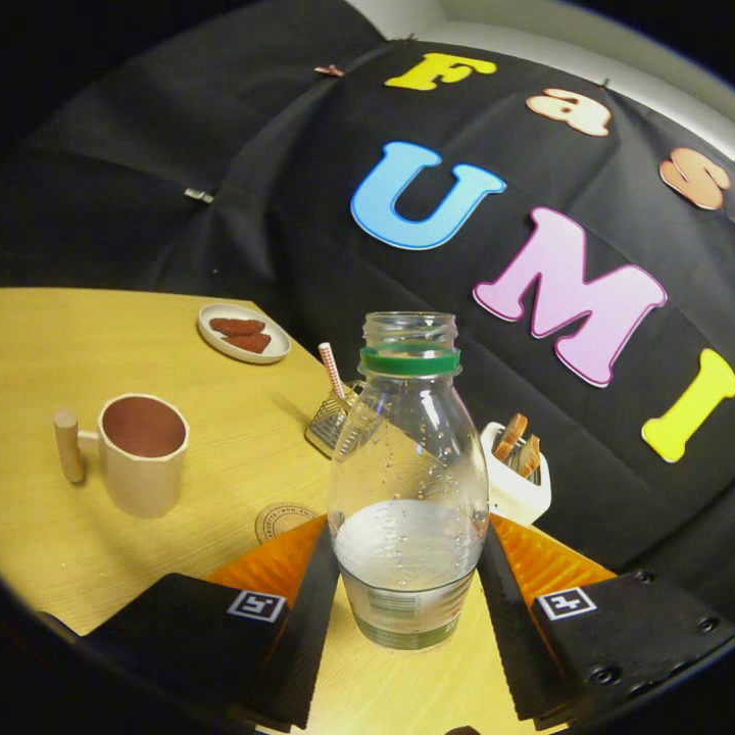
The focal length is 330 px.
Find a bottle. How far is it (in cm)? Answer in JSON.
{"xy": [408, 476], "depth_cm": 10.0}
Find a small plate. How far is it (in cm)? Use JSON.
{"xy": [218, 309], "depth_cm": 64.0}
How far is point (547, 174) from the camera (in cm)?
55.7
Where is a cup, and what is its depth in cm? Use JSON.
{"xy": [141, 437], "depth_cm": 23.1}
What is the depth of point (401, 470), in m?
0.100
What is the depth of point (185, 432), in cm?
21.6
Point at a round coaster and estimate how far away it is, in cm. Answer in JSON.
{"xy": [282, 517], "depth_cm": 30.8}
